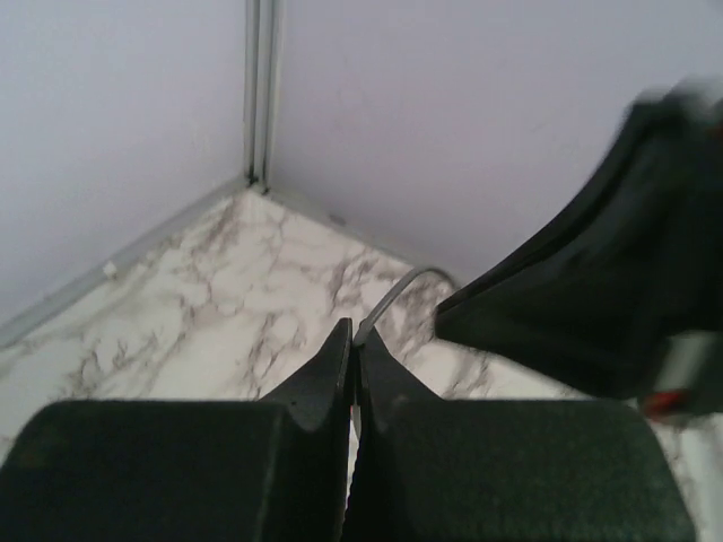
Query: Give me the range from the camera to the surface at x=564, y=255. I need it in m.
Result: 0.158 meters
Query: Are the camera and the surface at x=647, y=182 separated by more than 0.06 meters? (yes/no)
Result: yes
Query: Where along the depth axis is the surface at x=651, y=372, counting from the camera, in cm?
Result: 14.8 centimeters
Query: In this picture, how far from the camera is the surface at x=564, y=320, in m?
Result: 0.166 meters
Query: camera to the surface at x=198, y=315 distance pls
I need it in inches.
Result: 18.8 inches
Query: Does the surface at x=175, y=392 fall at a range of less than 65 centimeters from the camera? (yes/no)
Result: yes
